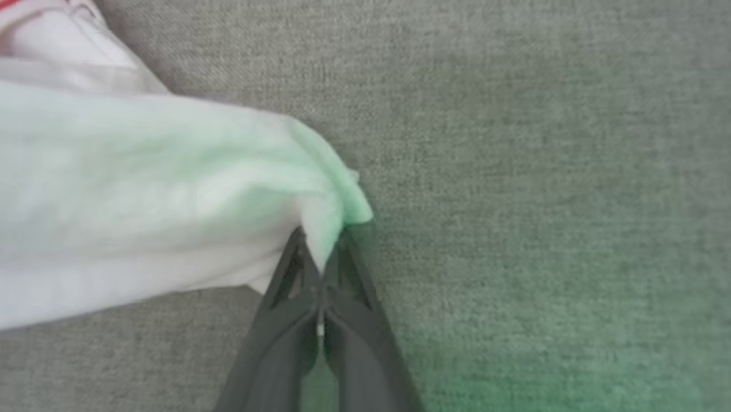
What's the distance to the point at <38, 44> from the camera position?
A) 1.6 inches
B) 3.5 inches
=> B
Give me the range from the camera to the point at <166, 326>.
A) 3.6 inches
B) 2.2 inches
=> A
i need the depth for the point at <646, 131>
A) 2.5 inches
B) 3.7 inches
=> B
